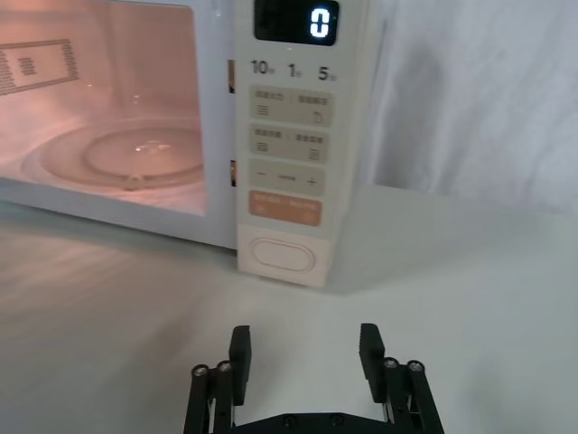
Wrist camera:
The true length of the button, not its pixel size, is 6 cm.
